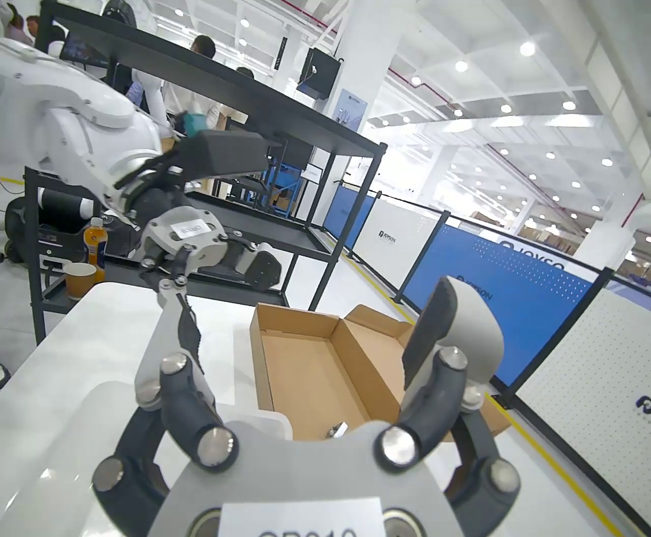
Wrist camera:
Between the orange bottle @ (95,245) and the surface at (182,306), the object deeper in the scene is the orange bottle @ (95,245).
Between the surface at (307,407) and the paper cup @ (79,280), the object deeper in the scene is the paper cup @ (79,280).
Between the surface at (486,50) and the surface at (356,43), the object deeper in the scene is the surface at (486,50).
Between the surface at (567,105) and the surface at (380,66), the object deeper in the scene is the surface at (567,105).
